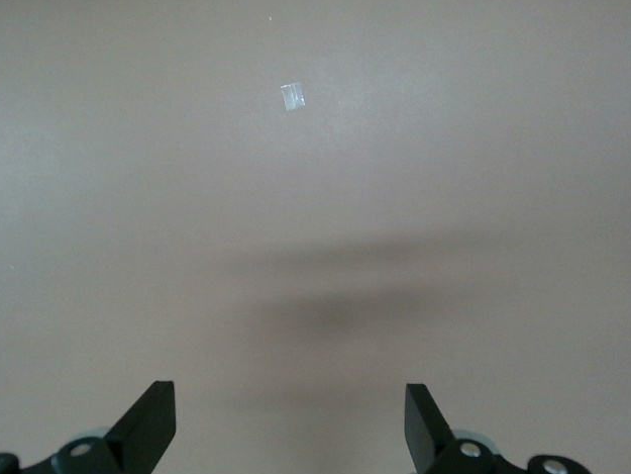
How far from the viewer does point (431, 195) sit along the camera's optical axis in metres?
0.491

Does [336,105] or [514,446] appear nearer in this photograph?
[336,105]

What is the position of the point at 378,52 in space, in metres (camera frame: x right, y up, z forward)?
(0.074, 0.218, 0.462)

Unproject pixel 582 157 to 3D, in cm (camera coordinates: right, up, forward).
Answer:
(31.8, 9.5, 46.4)

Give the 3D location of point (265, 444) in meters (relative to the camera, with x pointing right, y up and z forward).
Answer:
(-0.077, -0.316, 0.590)

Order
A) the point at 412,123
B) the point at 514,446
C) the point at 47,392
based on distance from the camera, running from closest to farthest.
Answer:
the point at 412,123, the point at 514,446, the point at 47,392

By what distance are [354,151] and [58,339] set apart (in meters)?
0.521

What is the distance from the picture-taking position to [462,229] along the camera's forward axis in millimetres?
495

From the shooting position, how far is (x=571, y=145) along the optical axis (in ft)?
1.517

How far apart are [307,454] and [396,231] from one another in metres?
0.365

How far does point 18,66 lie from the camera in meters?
0.508

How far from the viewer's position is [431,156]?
0.481 m

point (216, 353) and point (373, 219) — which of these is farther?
point (216, 353)

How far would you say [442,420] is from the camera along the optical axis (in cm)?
12.0

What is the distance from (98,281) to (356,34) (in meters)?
0.482

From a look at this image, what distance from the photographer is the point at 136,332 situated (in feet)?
1.877

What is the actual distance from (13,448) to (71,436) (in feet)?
0.355

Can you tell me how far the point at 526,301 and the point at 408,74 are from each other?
0.326 metres

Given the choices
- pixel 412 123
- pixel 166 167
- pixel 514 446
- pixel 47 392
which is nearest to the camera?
pixel 412 123

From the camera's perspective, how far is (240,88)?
0.486 metres

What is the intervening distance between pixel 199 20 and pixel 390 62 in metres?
0.236

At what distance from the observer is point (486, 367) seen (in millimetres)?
530
